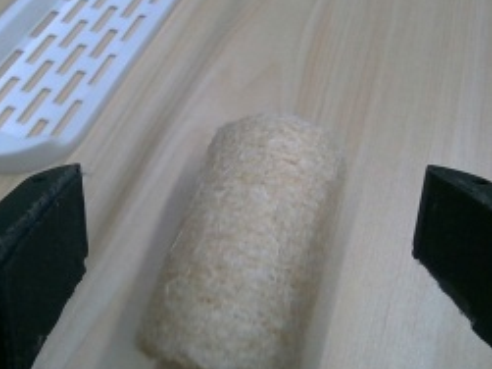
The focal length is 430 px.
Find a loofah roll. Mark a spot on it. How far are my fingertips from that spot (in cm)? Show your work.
Where the fingertips would meet: at (250, 189), depth ≈ 11.4 cm
Loofah roll: at (230, 309), depth ≈ 10.9 cm
Ahead = object depth - fingertip depth = 10.9 - 11.4 = -0.5 cm
Right of the fingertips ≈ -0.5 cm
Down from the fingertips ≈ 3.0 cm
Distance = √(ahead² + right² + down²) = √((-0.5)² + (-0.5)² + 3.0²) = 3.1 cm
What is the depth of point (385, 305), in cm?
15.5
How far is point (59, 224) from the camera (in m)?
0.081
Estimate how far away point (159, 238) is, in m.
0.167
